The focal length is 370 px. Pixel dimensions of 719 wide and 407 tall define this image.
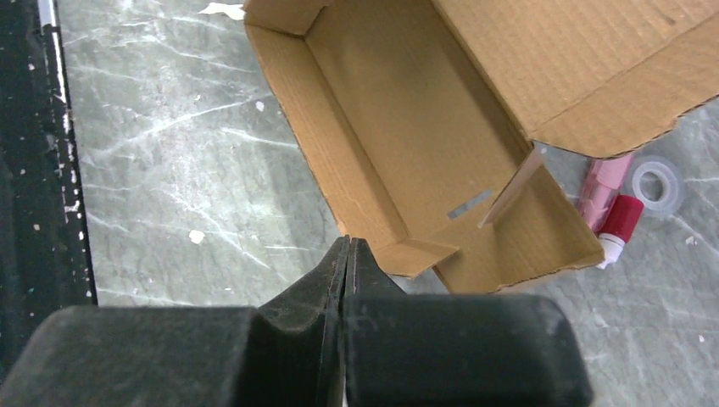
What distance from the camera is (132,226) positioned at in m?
0.259

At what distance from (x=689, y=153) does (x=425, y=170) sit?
25.4 cm

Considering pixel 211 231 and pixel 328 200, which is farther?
pixel 211 231

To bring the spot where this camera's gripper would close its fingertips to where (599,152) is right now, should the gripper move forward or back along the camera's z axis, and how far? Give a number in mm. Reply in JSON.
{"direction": "back", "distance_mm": 46}

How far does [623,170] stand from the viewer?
284 millimetres

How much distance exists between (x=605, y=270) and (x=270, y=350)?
31.8cm

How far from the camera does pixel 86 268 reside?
0.253 meters

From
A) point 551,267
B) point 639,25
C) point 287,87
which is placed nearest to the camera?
point 639,25

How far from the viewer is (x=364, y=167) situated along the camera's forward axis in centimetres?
23.5

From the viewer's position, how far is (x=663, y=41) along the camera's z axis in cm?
11.5

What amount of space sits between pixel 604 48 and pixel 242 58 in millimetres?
244

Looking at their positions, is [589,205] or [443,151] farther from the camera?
[589,205]

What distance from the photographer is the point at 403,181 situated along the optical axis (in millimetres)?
227

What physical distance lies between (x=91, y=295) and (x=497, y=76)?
28.7 centimetres

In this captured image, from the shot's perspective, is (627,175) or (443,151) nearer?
(443,151)

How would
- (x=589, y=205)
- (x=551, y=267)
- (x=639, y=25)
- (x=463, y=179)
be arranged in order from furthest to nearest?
1. (x=589, y=205)
2. (x=463, y=179)
3. (x=551, y=267)
4. (x=639, y=25)

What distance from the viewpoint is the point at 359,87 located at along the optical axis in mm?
242

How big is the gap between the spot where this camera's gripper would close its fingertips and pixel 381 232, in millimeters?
69

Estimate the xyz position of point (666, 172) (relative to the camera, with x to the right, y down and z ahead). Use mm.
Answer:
(245, -24, 296)

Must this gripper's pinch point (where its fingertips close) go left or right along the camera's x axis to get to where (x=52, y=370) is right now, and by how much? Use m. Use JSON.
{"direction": "left", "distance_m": 0.020}

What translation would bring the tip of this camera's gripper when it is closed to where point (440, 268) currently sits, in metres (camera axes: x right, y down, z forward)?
(0.049, 0.020, 0.067)

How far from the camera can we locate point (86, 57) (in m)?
0.272

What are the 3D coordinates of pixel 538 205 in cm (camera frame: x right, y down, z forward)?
(8.6, 0.2, 18.3)

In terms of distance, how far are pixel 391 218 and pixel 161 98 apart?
0.195 meters

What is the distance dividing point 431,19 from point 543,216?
0.124 metres

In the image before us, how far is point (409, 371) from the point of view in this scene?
0.098 feet

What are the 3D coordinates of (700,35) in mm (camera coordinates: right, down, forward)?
(99, -49, 108)
